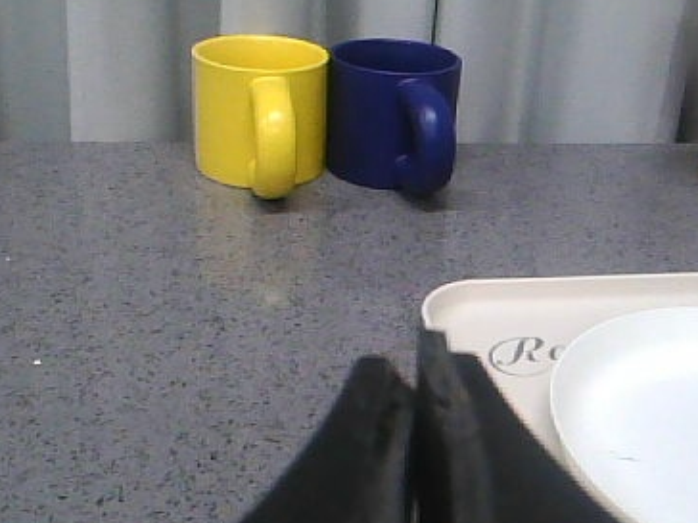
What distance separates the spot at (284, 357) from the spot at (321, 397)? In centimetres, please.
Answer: Somewhere around 3.5 centimetres.
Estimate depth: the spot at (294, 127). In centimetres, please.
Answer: I'd say 56.1 centimetres.
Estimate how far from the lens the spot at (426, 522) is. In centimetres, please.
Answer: Approximately 10.7 centimetres.
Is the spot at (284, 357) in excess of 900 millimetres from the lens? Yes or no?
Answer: no
